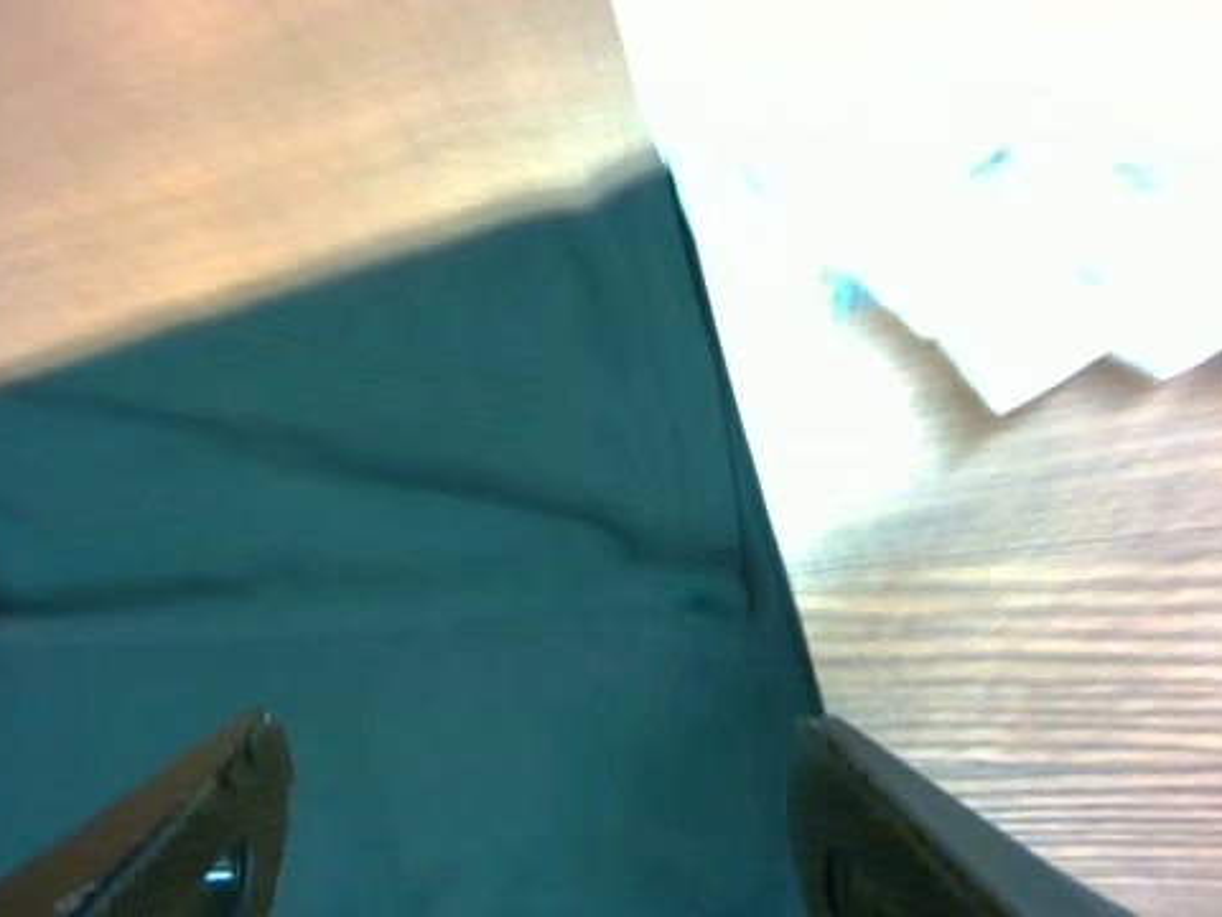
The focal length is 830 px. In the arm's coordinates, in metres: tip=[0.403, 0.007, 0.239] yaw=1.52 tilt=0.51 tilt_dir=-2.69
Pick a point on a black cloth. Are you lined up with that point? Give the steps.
Black cloth: pixel (370, 510)
Where the gripper would land: (701, 551)
Gap right in the picture: about -0.148 m
Gap up in the picture: about 0.014 m
Picture right, in the arm's axes = (cos(yaw), sin(yaw)) = (cos(1.52), sin(1.52)) = (0.051, 0.999)
Picture up, in the arm's axes = (-sin(yaw), cos(yaw)) = (-0.999, 0.051)
Move = gap right * picture right + gap up * picture up = -0.148 * (0.051, 0.999) + 0.014 * (-0.999, 0.051) = (-0.022, -0.147) m
Goal = tip + move = (0.403, 0.007) + (-0.022, -0.147) = (0.381, -0.140) m
Distance to move = sqrt((-0.022)^2 + (-0.147)^2) = 0.149 m
Lined up (within 0.02 m)? 0.149 >= 0.02, so no
